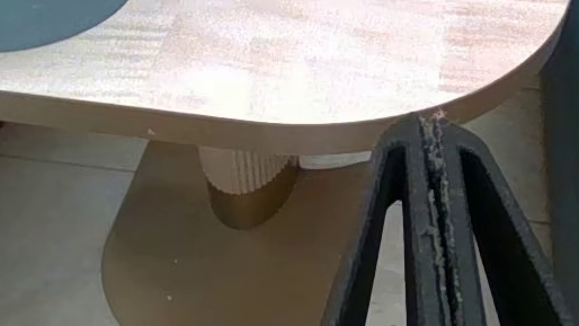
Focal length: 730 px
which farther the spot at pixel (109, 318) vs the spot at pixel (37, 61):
the spot at pixel (109, 318)
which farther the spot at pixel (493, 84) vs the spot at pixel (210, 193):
the spot at pixel (210, 193)
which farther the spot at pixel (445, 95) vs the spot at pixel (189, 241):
the spot at pixel (189, 241)
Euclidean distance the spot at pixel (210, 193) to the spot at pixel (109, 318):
24.0 centimeters
